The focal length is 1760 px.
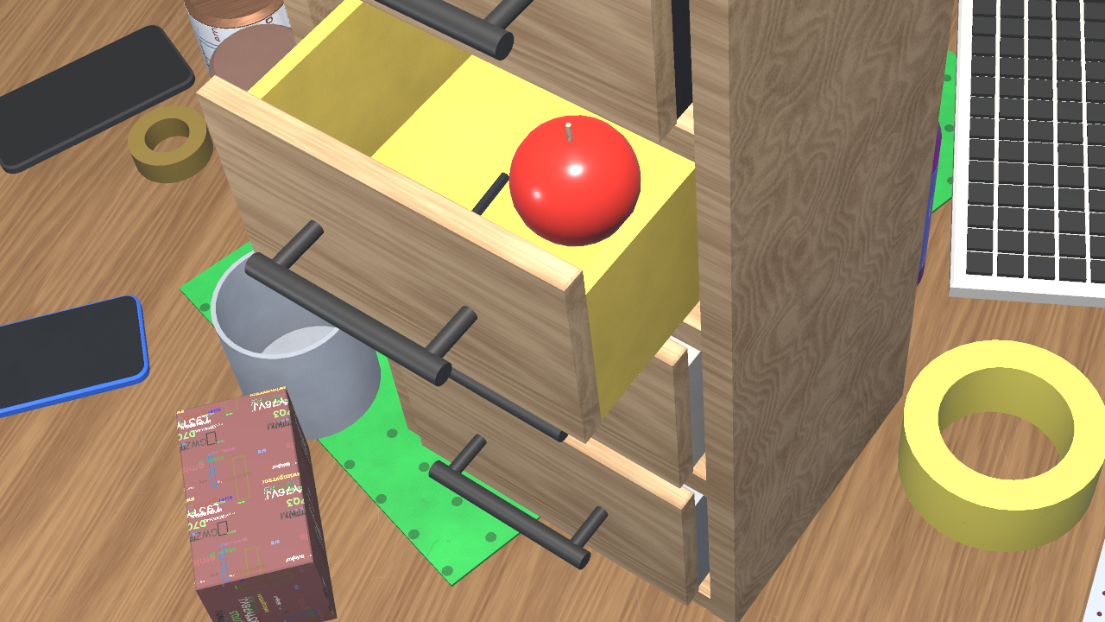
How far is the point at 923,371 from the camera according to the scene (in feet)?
3.370

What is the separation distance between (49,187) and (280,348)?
23.7 cm

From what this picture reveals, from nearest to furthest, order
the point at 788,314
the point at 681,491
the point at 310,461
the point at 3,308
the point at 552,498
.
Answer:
the point at 788,314 < the point at 681,491 < the point at 552,498 < the point at 310,461 < the point at 3,308

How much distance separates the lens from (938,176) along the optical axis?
1.170m

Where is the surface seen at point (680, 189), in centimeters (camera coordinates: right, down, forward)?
(5.2, -4.9, 71.2)

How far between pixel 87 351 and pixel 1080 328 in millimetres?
631

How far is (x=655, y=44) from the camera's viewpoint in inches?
24.71

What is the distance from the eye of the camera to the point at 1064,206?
112.8cm

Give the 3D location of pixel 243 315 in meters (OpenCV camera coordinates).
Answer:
(-0.192, 0.003, 1.092)

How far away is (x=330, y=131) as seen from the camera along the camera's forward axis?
0.813 metres

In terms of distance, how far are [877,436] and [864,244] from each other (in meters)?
0.227

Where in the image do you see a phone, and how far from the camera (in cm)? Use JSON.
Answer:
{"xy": [89, 97], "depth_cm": 127.6}

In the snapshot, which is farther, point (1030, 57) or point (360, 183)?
point (1030, 57)

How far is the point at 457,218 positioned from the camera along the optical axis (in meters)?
0.682

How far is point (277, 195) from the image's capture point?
0.760 meters

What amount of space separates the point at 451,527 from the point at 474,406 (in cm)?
11.1

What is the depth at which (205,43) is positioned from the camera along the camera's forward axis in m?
1.189

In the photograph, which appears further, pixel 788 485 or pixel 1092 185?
pixel 1092 185
